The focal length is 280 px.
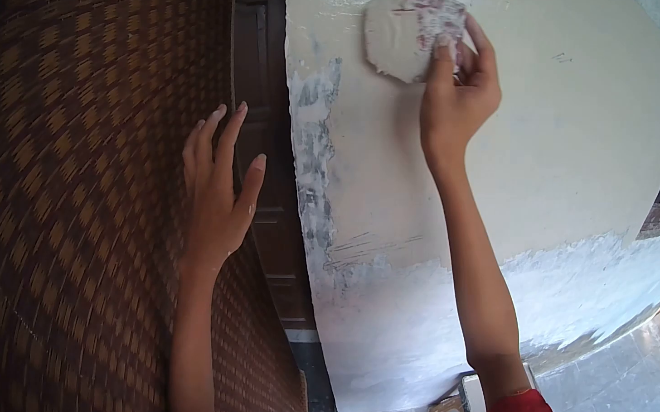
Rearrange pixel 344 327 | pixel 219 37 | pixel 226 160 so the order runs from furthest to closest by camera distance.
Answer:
pixel 344 327 → pixel 219 37 → pixel 226 160

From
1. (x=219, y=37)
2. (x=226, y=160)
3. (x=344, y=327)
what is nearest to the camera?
(x=226, y=160)

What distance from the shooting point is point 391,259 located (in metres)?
0.462

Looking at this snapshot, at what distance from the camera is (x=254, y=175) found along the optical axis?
0.281 metres

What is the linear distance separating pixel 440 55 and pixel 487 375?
0.336 meters

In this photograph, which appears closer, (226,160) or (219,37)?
(226,160)

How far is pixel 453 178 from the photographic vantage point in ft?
0.774

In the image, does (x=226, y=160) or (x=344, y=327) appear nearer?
(x=226, y=160)

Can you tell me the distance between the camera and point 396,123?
32.0 centimetres

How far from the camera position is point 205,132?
0.266 meters

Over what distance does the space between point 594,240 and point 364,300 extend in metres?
0.582

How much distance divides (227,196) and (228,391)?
15.62 inches

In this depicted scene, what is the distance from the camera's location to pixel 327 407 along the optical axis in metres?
1.257

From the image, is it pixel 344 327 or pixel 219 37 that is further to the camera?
pixel 344 327

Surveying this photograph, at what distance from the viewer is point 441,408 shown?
3.335 feet

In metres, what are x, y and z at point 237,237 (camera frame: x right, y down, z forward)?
(-0.097, 0.032, 0.278)

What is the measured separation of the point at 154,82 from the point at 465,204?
0.331 m

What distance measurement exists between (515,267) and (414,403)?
107.0 cm

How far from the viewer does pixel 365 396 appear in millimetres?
957

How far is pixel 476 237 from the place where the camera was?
24.5 centimetres

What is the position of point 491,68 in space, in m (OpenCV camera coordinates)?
(0.137, -0.123, 0.191)

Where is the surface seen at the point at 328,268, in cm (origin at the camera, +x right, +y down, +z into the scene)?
(-0.4, 10.9, 47.9)

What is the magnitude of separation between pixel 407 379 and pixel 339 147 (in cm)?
90.3
